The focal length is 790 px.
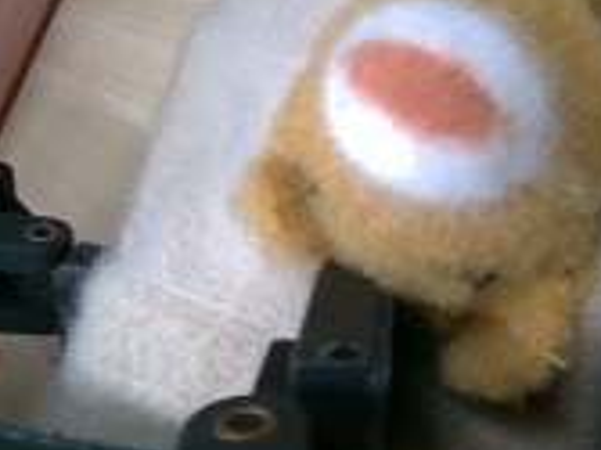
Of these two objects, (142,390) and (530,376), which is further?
(142,390)

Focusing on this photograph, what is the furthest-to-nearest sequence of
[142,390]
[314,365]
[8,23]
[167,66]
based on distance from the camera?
[8,23]
[167,66]
[142,390]
[314,365]

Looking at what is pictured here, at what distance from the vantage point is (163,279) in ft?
0.355

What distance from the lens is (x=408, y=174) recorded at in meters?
0.077

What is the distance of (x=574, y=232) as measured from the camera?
77mm

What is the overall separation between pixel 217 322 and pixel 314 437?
3.5cm

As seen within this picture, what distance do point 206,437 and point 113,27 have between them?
181 mm

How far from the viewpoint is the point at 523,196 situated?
7.5 centimetres

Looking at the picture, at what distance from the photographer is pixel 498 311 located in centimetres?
8.0

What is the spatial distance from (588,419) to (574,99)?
34mm

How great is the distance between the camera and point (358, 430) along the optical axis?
70 millimetres

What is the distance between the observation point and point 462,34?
7.6 cm

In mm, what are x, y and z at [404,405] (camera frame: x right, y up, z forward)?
(12, -20, 86)

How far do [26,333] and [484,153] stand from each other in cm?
9.5

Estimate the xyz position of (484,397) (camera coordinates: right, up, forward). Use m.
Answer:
(0.020, -0.019, 0.083)

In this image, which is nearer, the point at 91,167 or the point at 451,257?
the point at 451,257

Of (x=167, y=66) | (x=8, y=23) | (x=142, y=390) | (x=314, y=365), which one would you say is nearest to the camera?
(x=314, y=365)

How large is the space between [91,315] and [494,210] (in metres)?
0.065

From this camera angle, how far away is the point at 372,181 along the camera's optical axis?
0.080 metres

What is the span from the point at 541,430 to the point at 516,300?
1.5cm

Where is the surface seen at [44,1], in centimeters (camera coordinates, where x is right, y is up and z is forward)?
(-7.5, 6.6, 24.6)

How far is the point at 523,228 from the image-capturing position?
0.251 ft

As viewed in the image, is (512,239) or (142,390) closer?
(512,239)
